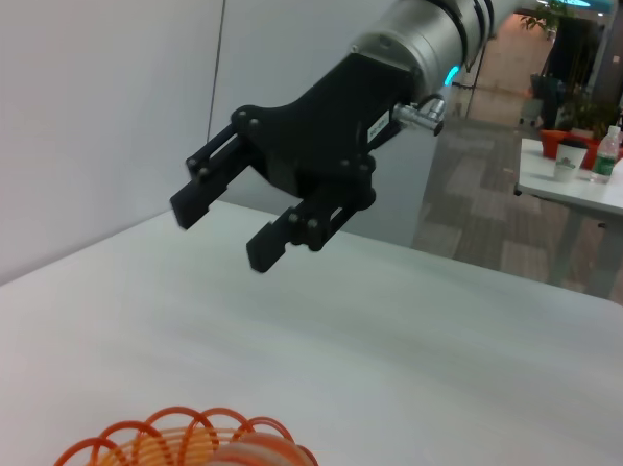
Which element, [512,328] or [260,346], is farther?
[512,328]

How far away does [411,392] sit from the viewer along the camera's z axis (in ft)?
1.633

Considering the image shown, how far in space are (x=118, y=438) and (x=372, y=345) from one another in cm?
24.2

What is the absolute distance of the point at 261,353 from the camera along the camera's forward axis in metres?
0.515

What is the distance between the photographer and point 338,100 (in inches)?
12.91

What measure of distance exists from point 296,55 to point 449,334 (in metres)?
0.424

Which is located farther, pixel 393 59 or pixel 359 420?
pixel 359 420

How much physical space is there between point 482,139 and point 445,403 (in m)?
5.100

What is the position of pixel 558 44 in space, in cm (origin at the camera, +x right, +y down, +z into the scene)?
(184.1, -140.9, 481.5)

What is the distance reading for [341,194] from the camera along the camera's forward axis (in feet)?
1.005

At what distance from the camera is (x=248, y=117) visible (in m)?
0.323

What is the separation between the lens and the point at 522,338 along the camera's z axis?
0.626 meters

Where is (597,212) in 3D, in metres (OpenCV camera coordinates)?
(0.713, -0.052, 1.608)

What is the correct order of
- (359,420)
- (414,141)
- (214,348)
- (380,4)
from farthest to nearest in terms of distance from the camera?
(414,141)
(380,4)
(214,348)
(359,420)

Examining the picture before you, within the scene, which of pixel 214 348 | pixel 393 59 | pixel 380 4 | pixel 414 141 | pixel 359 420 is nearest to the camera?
pixel 393 59

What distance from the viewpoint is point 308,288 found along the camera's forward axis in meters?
0.654

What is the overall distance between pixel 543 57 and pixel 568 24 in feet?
0.930

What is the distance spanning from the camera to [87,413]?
409mm

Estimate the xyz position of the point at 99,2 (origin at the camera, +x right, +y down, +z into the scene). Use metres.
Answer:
(-0.191, -0.208, 0.578)

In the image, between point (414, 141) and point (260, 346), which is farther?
point (414, 141)

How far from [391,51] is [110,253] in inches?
16.41

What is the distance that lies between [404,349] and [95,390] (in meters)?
0.263

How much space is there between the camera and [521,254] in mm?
2745
